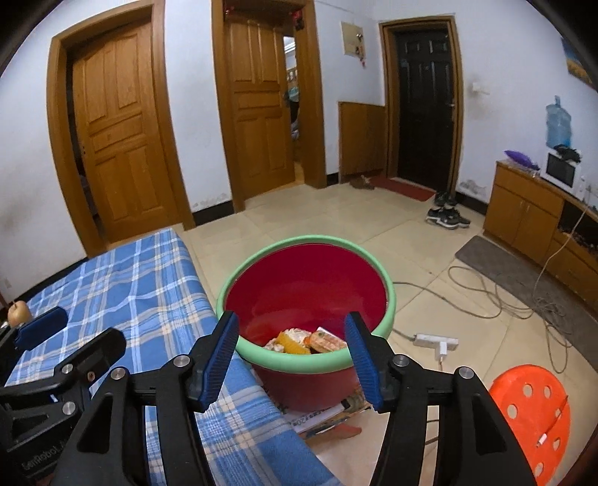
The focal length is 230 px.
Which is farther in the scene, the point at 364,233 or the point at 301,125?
the point at 301,125

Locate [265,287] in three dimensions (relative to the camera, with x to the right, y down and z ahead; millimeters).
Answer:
(-48, 55, 395)

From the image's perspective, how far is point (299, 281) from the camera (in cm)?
42.3

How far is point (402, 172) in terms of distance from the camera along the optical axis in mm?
2490

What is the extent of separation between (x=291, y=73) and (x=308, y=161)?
1047 millimetres

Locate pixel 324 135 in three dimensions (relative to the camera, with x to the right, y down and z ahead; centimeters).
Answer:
(29.7, -115.1, 198.7)

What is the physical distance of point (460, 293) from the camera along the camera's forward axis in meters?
0.912

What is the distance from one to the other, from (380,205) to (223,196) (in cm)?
130.6

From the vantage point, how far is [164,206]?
1.705 metres

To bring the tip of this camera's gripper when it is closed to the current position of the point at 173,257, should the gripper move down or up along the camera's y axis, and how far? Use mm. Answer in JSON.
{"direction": "up", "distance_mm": 33}

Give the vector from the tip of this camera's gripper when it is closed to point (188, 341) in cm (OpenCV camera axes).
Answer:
(-11.5, 5.5, 8.8)

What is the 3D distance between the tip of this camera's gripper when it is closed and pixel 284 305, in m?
0.322

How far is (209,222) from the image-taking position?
179.8 cm

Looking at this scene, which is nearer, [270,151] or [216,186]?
[216,186]

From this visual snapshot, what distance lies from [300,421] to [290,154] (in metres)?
2.408

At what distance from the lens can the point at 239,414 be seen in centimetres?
15.3

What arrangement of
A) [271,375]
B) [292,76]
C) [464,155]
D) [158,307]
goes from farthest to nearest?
[292,76], [464,155], [158,307], [271,375]

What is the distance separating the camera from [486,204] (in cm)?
155.2

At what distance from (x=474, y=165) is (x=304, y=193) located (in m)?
1.715

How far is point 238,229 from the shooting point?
163.0 cm

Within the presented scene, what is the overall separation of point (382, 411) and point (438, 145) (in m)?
2.661

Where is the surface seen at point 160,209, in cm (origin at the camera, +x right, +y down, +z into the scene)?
(-113.1, -39.0, 170.5)

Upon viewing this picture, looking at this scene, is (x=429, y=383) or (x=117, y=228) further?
(x=117, y=228)

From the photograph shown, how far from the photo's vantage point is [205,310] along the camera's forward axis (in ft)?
0.832

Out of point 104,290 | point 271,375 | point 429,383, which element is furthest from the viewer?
point 104,290

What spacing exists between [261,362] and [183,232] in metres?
1.726

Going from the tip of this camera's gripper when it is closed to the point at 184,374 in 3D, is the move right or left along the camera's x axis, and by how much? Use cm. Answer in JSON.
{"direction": "left", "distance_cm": 3.9}
